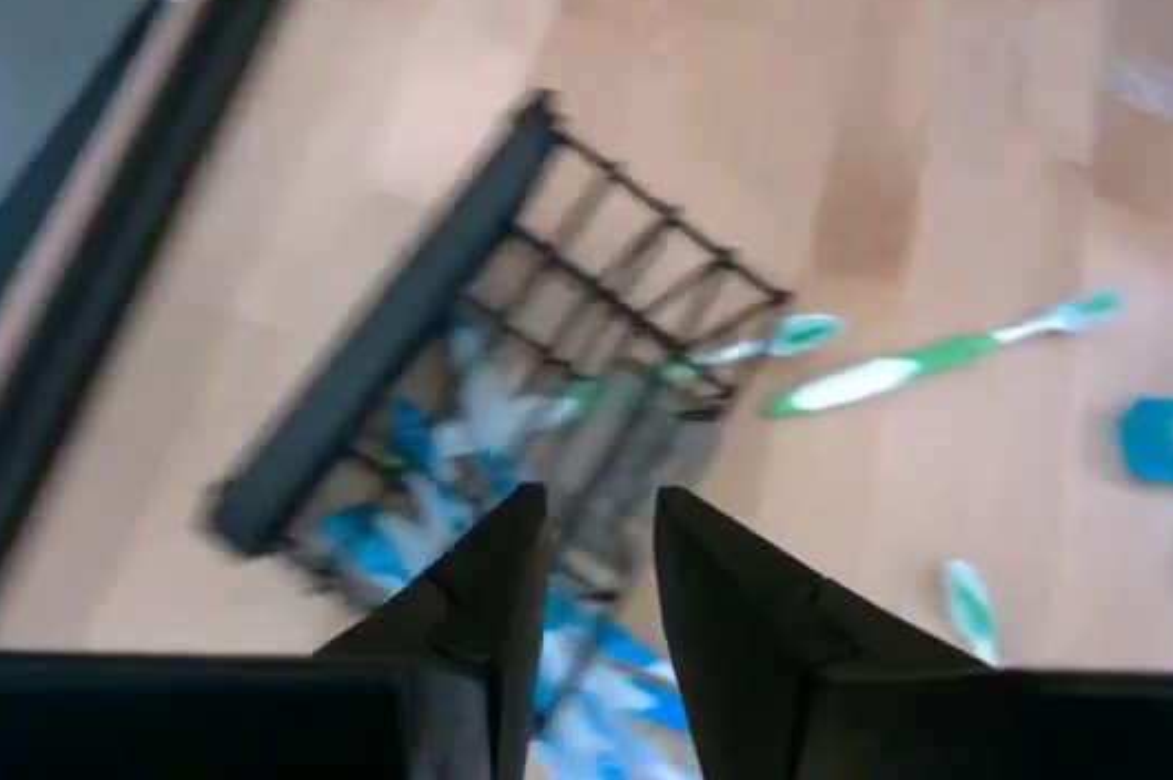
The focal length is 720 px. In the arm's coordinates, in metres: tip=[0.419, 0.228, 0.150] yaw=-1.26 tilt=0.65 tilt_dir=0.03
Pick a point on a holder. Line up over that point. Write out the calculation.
Holder: at (548, 295)
Where the gripper would land: (475, 556)
Offset right in the picture ≈ 0.025 m
Offset up in the picture ≈ 0.099 m
Picture right, in the arm's axes = (cos(yaw), sin(yaw)) = (cos(-1.26), sin(-1.26)) = (0.306, -0.952)
Picture up, in the arm's axes = (-sin(yaw), cos(yaw)) = (0.952, 0.306)
Move = offset right × picture right + offset up × picture up = 0.025 × (0.306, -0.952) + 0.099 × (0.952, 0.306) = (0.102, 0.006) m
Goal = tip + move = (0.419, 0.228) + (0.102, 0.006) = (0.521, 0.234) m
Distance to move = √(0.102² + 0.006²) = 0.102 m
Lined up to begin with (within 0.02 m)? 0.102 ≥ 0.02, so no
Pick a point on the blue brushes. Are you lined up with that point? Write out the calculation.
Blue brushes: at (409, 430)
Where the gripper would land: (475, 556)
Offset right in the picture ≈ -0.025 m
Offset up in the picture ≈ 0.043 m
Picture right, in the arm's axes = (cos(yaw), sin(yaw)) = (cos(-1.26), sin(-1.26)) = (0.306, -0.952)
Picture up, in the arm's axes = (-sin(yaw), cos(yaw)) = (0.952, 0.306)
Move = offset right × picture right + offset up × picture up = -0.025 × (0.306, -0.952) + 0.043 × (0.952, 0.306) = (0.033, 0.037) m
Goal = tip + move = (0.419, 0.228) + (0.033, 0.037) = (0.452, 0.265) m
Distance to move = √(0.033² + 0.037²) = 0.050 m
Lined up (within 0.02 m)? 0.050 ≥ 0.02, so no
